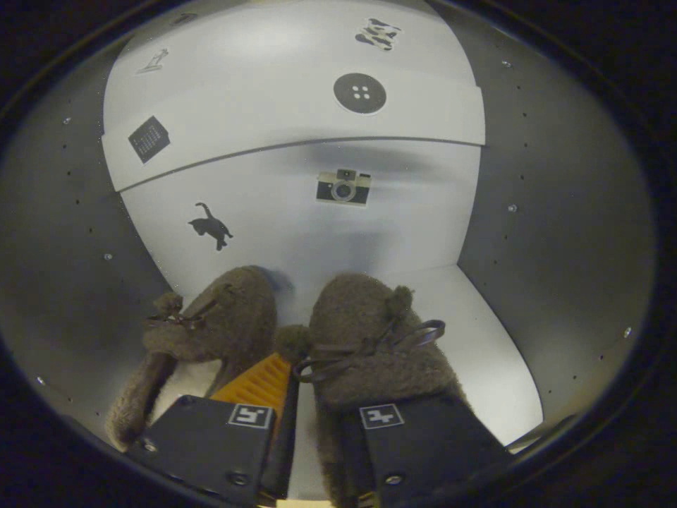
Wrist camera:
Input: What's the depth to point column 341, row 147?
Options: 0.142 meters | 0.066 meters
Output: 0.142 meters
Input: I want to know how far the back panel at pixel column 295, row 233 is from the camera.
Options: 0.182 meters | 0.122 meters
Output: 0.182 meters
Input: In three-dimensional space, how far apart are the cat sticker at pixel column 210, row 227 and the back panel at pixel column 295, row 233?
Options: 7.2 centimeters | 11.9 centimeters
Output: 7.2 centimeters
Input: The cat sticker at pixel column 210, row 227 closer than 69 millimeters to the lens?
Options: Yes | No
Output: No
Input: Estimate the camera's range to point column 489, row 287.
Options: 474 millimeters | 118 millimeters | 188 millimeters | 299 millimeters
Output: 188 millimeters
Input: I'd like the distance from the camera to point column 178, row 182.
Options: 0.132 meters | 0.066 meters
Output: 0.132 meters
